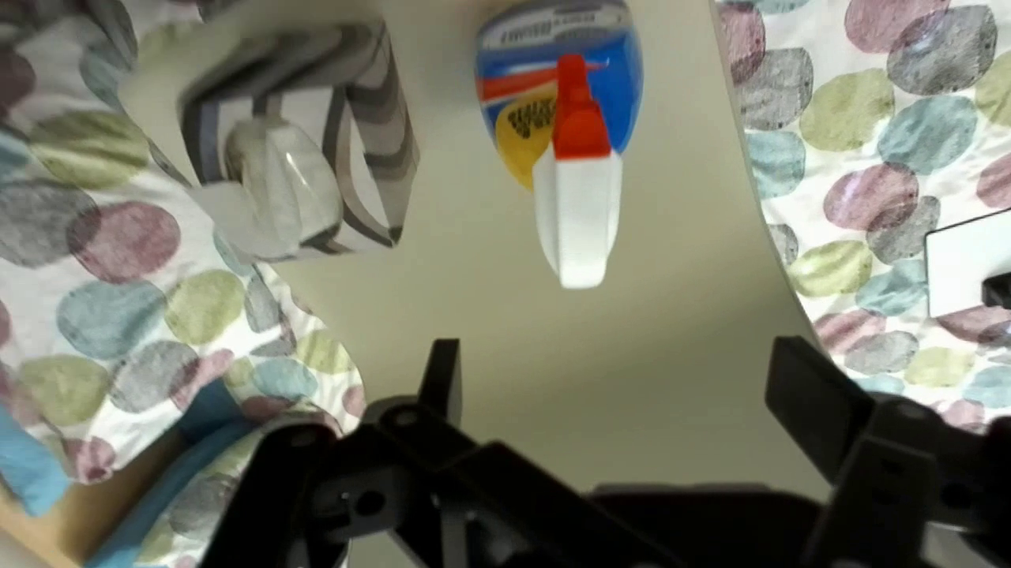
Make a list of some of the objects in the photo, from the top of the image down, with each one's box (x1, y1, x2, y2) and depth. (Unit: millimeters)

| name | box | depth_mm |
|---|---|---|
| polka dot fabric | [719, 0, 1011, 431] | 896 |
| polka dot fabric | [0, 13, 363, 483] | 898 |
| tissue box | [182, 22, 419, 260] | 324 |
| white card | [925, 210, 1011, 318] | 1020 |
| blue fabric | [177, 379, 244, 444] | 1354 |
| blue fabric | [0, 406, 71, 517] | 970 |

